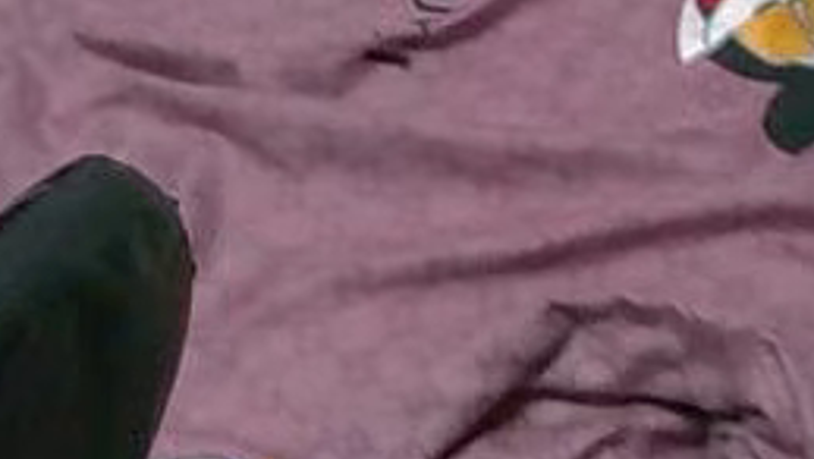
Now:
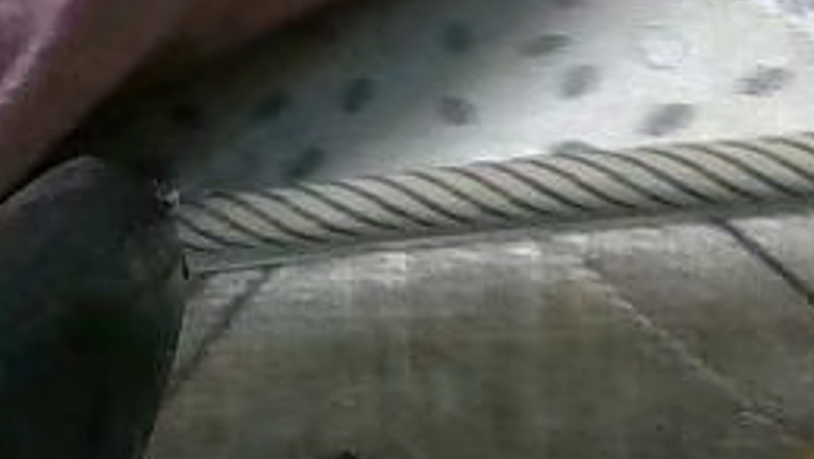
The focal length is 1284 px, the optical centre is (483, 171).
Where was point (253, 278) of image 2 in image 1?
out of view
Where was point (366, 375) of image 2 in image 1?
out of view
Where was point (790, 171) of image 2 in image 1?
out of view
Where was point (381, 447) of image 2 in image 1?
out of view
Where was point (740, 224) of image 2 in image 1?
out of view
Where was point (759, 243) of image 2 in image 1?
out of view
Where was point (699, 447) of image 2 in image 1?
out of view
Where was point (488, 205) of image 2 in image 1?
out of view
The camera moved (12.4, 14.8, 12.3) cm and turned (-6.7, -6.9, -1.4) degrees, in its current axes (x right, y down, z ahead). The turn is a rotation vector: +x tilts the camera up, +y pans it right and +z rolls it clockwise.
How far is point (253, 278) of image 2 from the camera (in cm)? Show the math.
Same point in image 1: out of view, so can't triangulate
Depth ≈ 19.1 cm
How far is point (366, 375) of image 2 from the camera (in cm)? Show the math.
Same point in image 1: out of view, so can't triangulate
Depth ≈ 19.6 cm
